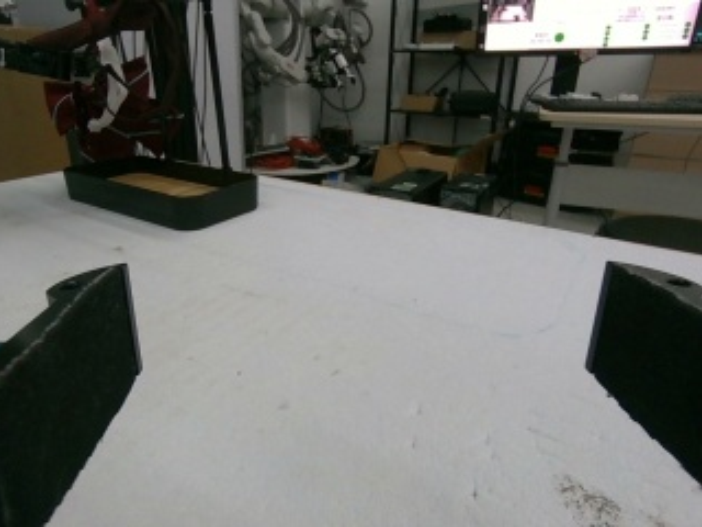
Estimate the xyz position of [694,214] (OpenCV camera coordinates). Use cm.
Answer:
(115.8, -16.7, 170.5)

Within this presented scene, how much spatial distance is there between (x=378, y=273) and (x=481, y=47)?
152.4cm

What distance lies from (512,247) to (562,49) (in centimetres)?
144.7

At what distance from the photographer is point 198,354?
230 mm

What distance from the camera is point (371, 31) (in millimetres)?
3280

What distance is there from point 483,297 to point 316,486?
0.568 ft

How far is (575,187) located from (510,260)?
160.1 centimetres

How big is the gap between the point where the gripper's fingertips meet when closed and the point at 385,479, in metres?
0.089

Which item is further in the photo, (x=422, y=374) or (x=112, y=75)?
(x=112, y=75)

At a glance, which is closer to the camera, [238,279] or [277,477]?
[277,477]

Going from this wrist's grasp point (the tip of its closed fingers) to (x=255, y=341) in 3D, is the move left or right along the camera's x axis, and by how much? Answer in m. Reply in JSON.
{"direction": "left", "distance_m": 0.049}

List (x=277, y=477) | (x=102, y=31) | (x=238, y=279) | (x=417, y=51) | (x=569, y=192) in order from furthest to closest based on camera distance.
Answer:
(x=417, y=51) > (x=569, y=192) > (x=102, y=31) > (x=238, y=279) > (x=277, y=477)

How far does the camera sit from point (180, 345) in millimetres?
236

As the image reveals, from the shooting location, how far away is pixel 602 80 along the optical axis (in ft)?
8.739

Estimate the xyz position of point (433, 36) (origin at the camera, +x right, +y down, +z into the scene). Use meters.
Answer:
(0.511, -1.430, 3.037)

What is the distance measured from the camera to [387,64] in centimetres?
329.8

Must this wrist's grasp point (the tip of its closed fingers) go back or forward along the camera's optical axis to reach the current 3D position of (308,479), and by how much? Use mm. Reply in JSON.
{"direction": "forward", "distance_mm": 53}

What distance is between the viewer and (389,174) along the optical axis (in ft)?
9.067

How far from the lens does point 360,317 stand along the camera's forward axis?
270mm

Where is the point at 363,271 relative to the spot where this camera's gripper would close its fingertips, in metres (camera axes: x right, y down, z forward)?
(0.008, -0.001, 0.216)

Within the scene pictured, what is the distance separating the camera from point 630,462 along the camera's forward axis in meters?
0.181

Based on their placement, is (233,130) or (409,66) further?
(409,66)

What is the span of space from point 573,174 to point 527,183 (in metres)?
1.052

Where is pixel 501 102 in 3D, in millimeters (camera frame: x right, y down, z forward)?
(902, -977, 2959)

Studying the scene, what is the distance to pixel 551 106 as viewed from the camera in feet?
4.516

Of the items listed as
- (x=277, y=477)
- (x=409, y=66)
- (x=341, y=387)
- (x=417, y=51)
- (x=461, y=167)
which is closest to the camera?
(x=277, y=477)

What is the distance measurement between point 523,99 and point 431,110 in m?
0.537
